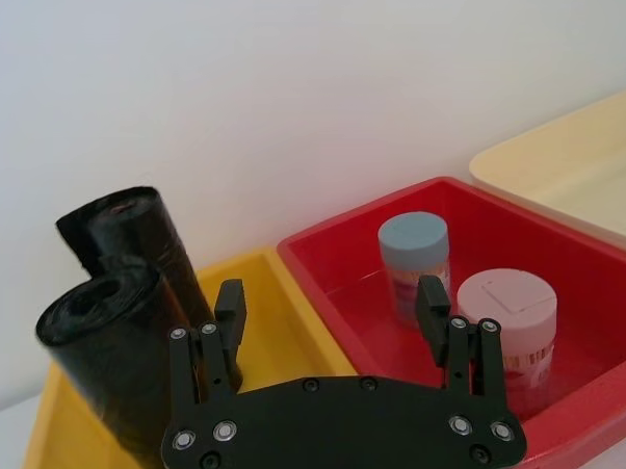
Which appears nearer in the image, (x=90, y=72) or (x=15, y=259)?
(x=90, y=72)

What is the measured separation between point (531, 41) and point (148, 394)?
480 mm

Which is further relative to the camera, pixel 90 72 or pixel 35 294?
pixel 35 294

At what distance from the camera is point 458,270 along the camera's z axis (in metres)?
0.380

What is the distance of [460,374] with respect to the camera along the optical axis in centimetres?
13.6

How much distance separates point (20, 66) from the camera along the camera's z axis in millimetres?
273

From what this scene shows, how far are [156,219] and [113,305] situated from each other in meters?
0.094

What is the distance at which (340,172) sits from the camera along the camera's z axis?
40.3 centimetres

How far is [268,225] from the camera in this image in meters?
0.392

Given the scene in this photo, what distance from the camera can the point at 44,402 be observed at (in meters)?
0.266

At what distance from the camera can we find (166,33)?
0.299m

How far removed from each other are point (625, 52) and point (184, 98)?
51.5 cm

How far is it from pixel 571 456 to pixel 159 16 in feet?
1.203

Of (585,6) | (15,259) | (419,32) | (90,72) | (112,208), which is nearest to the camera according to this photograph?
(112,208)

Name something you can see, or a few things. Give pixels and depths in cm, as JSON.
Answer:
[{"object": "garbage bag", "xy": [96, 346], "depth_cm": 14.5}]

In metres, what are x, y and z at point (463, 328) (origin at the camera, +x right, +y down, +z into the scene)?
(0.055, 0.034, 0.149)

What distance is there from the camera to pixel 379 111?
0.395m

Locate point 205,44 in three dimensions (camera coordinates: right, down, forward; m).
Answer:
(-0.082, -0.145, 0.312)
